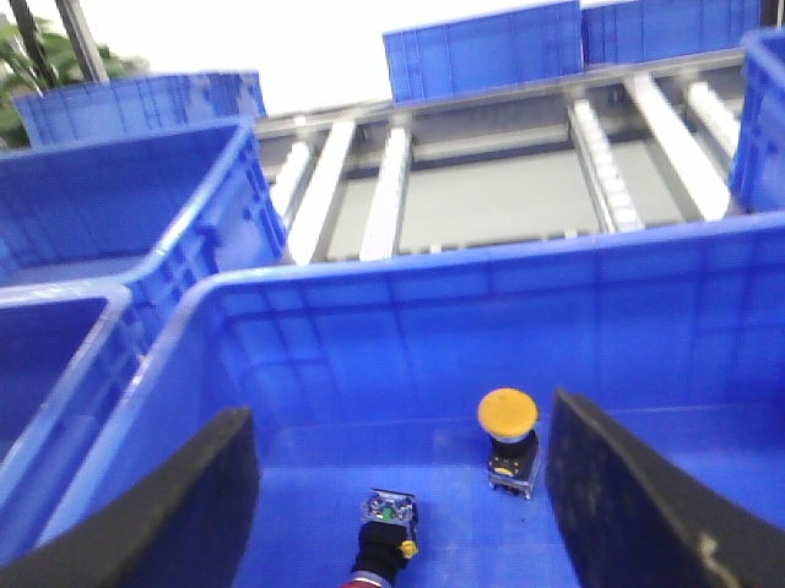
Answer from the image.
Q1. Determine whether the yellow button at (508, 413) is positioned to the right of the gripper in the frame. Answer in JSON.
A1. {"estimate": true}

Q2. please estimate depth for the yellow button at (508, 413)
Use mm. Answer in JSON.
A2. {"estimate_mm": 399}

